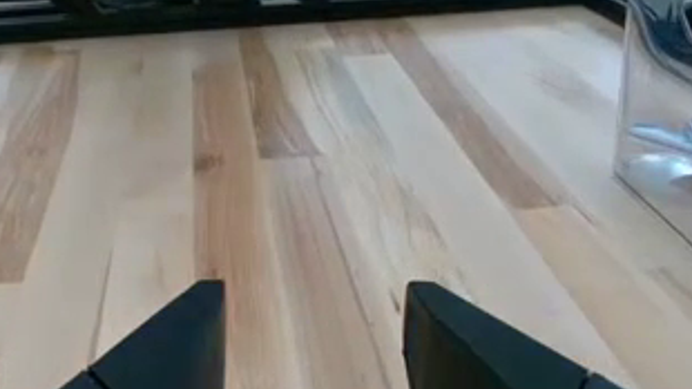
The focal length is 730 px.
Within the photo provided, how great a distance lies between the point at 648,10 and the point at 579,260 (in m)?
0.186

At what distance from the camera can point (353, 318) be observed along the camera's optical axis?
31.4 cm

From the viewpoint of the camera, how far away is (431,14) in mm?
701

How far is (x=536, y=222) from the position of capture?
39.1 centimetres

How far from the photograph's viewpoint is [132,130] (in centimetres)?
45.4

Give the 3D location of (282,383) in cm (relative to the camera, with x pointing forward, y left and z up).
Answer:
(27.9, 2.5, -7.3)

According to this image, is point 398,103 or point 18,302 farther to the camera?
point 398,103

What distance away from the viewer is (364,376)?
28.6 cm

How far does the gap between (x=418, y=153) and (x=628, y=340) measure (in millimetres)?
175

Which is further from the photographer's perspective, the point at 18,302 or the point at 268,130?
the point at 268,130

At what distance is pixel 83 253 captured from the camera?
1.117 feet

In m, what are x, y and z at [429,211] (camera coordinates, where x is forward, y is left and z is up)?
(0.393, -0.043, -0.009)

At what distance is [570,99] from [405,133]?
135mm

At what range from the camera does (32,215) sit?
0.364 m

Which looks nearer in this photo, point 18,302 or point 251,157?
point 18,302

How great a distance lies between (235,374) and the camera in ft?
0.922

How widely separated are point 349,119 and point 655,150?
0.184 m

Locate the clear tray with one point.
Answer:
[686, 50]
